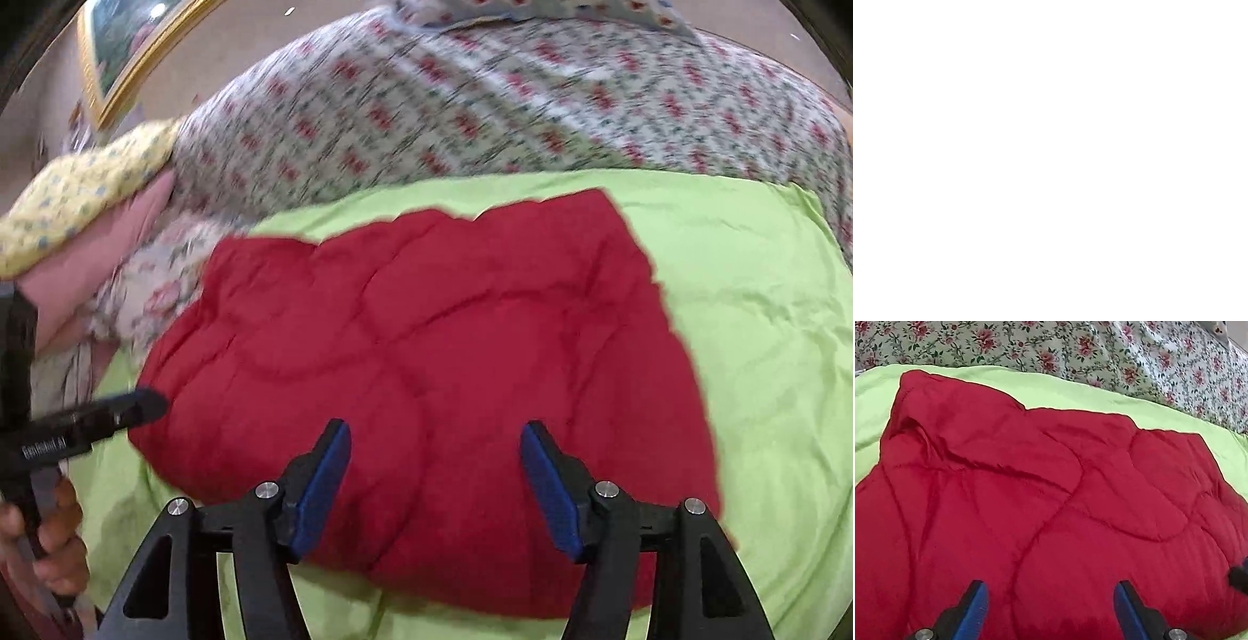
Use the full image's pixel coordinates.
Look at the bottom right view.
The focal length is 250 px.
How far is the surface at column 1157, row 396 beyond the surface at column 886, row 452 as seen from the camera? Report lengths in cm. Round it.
45 cm
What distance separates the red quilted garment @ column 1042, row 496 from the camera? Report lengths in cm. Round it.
20 cm
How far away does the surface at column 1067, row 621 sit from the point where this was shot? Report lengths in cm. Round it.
13 cm
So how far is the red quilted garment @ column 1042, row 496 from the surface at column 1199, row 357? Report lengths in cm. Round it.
74 cm
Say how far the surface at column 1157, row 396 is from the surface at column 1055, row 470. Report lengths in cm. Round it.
55 cm
